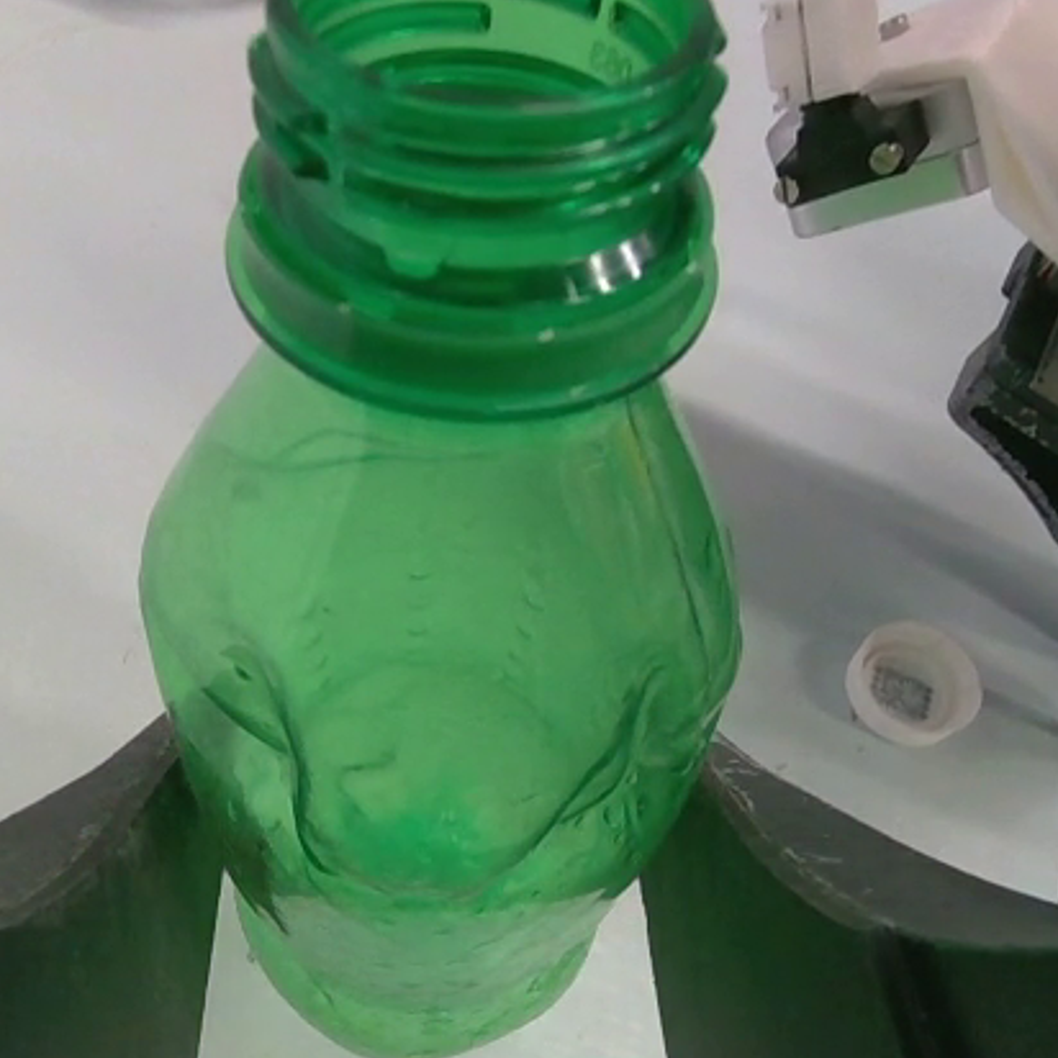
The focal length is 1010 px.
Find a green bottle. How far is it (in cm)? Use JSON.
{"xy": [437, 589], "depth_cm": 7.8}
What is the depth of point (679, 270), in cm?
6.8
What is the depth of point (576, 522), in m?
0.078
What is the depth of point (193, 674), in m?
0.093
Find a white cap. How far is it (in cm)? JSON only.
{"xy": [912, 679], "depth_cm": 25.4}
